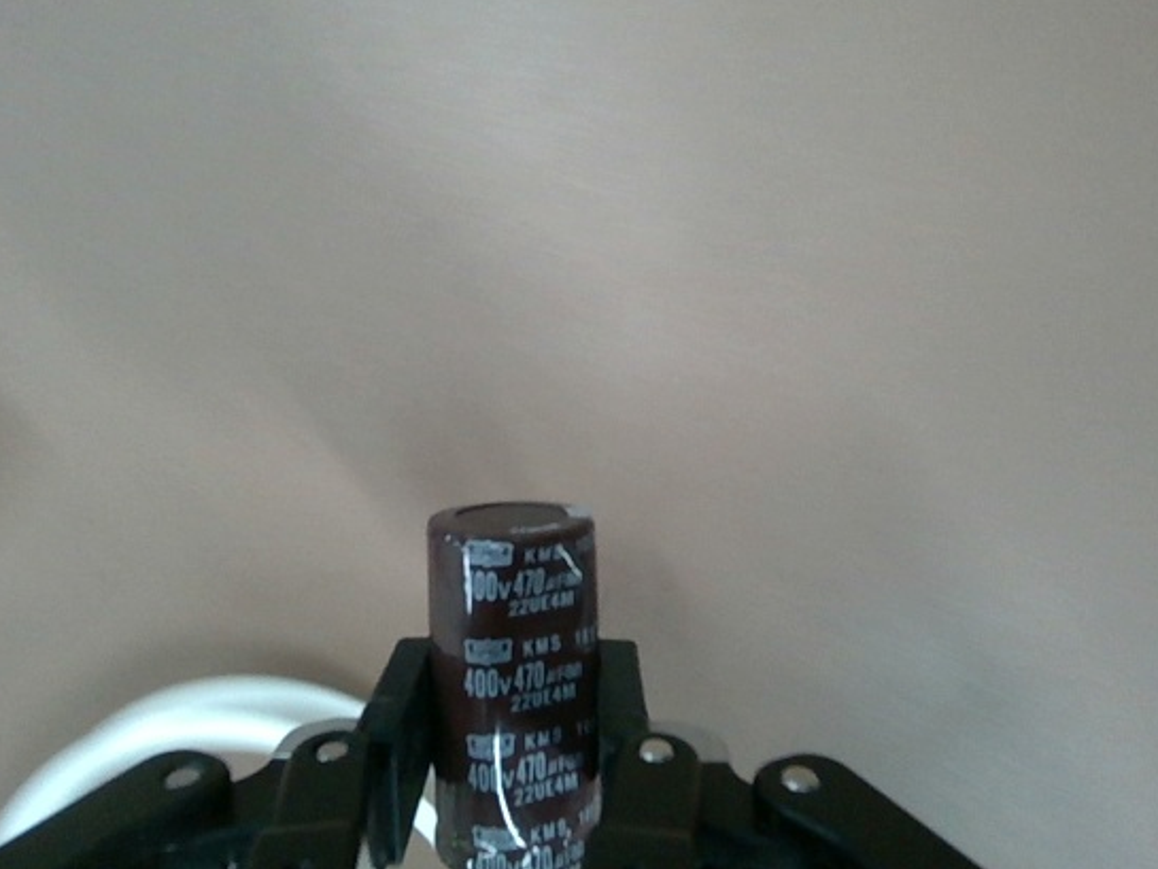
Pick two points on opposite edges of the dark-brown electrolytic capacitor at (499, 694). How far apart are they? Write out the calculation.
True span ~ 2.8 cm
Opposite edges: (436, 696), (596, 692)
Span in the image = sqrt((596 - 436)**2 + (696 - 692)**2) = 160 px
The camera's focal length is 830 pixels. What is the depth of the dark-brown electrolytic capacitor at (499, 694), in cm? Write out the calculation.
Distance from the camera = focal length * true span / span in the image = 830 * 2.8 / 160 = 14.5 cm
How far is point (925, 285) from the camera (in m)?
0.21
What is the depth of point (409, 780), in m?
0.14
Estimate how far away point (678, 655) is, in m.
0.23
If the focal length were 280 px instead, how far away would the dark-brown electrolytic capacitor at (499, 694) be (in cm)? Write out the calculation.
Distance from the camera = focal length * true span / span in the image = 280 * 2.8 / 160 = 4.9 cm
